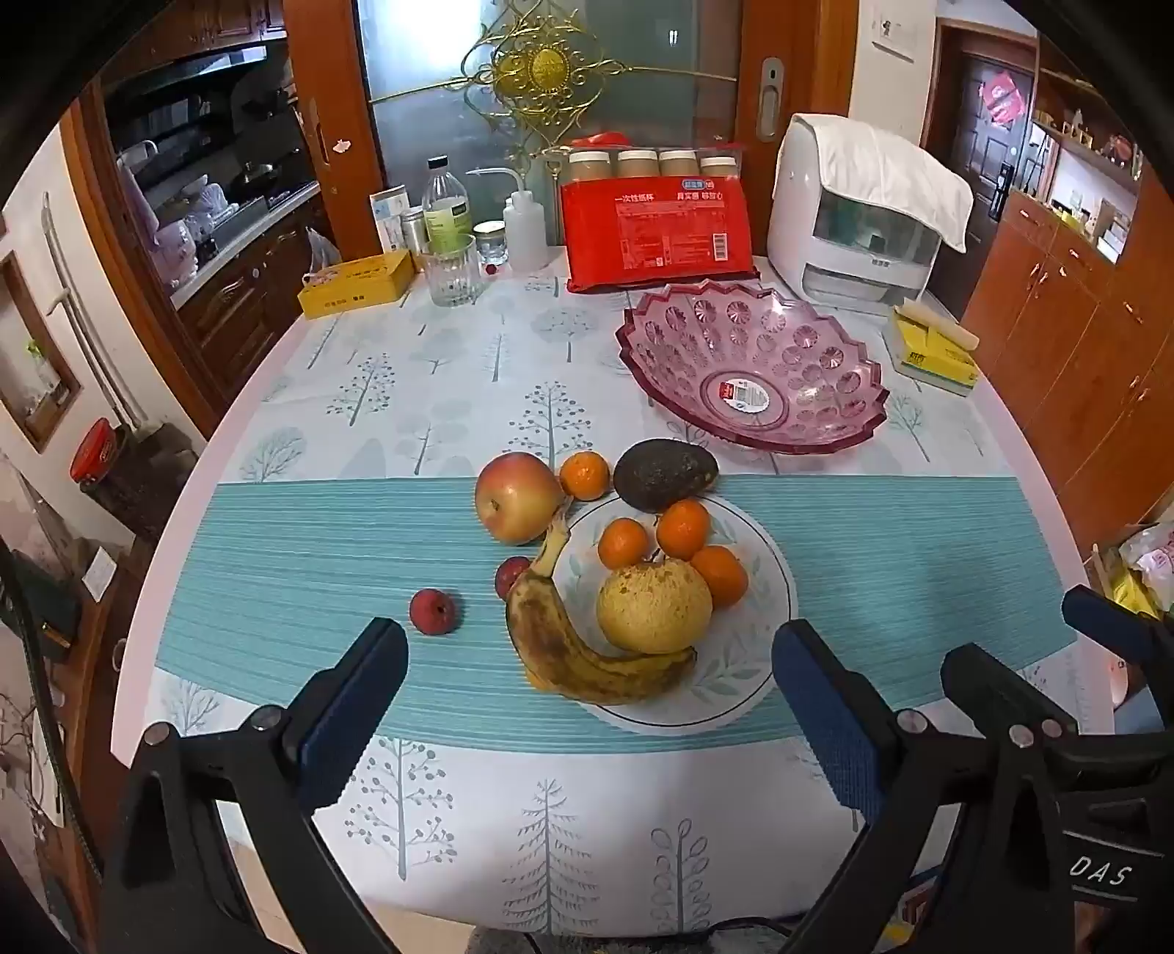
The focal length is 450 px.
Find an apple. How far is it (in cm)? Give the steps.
Position in the image: (519, 494)
Endpoints: (482, 524), (551, 469)
Size in the image = sqrt((551 - 482)^2 + (524 - 469)^2) = 88 px
True size: about 6.5 cm
Distance = focal length * true size / size in the image = 450 * 6.5 / 88 = 33.2 cm
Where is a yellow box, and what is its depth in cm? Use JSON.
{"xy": [376, 279], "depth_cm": 57.5}
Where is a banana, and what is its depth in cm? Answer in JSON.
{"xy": [560, 664], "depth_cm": 24.0}
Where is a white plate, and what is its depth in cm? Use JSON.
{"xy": [731, 680], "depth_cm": 28.8}
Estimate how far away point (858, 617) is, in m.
0.31
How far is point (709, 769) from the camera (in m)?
0.25
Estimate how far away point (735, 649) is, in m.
0.30
